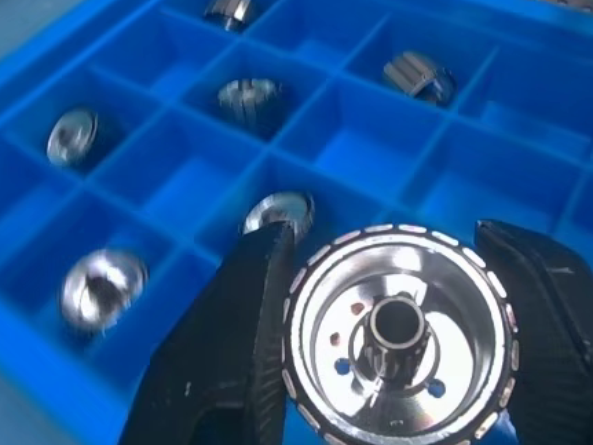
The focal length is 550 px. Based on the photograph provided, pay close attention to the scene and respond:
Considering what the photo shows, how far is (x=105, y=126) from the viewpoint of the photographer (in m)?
0.262

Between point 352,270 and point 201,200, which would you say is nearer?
point 352,270

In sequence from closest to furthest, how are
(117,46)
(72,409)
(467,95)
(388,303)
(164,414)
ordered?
(164,414), (388,303), (72,409), (467,95), (117,46)

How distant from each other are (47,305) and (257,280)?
0.580 feet

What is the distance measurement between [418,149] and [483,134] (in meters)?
0.036

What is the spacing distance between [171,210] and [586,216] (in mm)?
180

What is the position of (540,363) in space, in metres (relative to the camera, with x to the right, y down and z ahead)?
(0.035, 0.020, 0.076)

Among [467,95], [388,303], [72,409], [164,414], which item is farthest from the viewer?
[467,95]

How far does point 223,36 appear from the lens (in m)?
0.271

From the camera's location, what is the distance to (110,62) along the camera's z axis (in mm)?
276

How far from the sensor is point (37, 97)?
0.256m

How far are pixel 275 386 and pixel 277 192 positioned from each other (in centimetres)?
16.1

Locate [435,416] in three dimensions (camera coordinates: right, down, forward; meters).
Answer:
(0.021, 0.030, 0.083)

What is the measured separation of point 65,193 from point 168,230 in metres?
0.073

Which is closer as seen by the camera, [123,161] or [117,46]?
[123,161]

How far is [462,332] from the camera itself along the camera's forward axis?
85 millimetres

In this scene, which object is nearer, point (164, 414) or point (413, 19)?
point (164, 414)

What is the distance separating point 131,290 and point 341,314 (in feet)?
0.440

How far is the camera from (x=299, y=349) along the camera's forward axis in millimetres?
87

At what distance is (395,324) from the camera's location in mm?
84

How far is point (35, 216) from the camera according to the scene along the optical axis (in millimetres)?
259

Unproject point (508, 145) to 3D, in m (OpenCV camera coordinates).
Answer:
(0.086, -0.031, 0.211)

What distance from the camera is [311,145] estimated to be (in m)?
0.249
